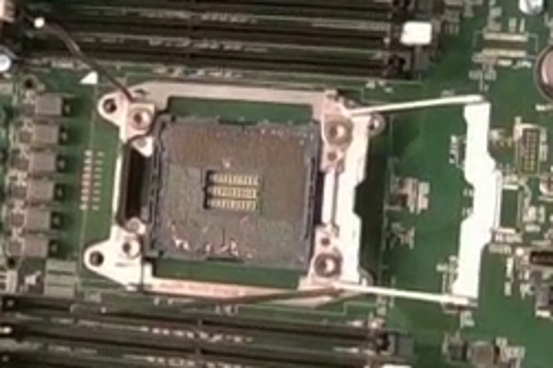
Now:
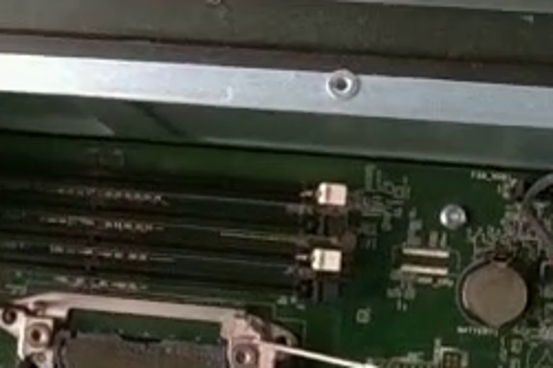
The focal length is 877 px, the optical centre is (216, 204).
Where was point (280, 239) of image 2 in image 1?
[368, 27]
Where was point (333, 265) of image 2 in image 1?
[423, 38]
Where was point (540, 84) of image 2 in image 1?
out of view
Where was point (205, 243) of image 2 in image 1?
[299, 30]
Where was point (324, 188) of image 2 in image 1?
out of view
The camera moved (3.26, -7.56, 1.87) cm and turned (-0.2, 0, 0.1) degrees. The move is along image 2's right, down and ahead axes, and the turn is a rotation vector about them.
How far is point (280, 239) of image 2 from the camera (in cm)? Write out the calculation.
Same point in image 1: (368, 27)
Lens distortion: small
Without the rotation = (368, 27) rotated by (0.2, 0, -0.1) degrees = (368, 24)
Parallax in y = 24 - 239 = -215 px
Pixels from centre = 24 - 204 = -180 px
Depth = (focal length × move down - pixels from centre × move ahead) / parallax = (877 × (-7.56) - (-180) × 1.87) / (-215) = (-6630.12 - (-336.6)) / (-215) = -6293.52 / (-215) = 29.3 cm
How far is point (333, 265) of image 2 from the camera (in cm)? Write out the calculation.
Same point in image 1: (423, 38)
Lens distortion: small
Without the rotation = (423, 38) rotated by (0.2, 0, -0.1) degrees = (423, 34)
Parallax in y = 34 - 265 = -231 px
Pixels from centre = 34 - 204 = -170 px
Depth = (focal length × move down - pixels from centre × move ahead) / parallax = (877 × (-7.56) - (-170) × 1.87) / (-231) = (-6630.12 - (-317.9)) / (-231) = -6312.22 / (-231) = 27.3 cm
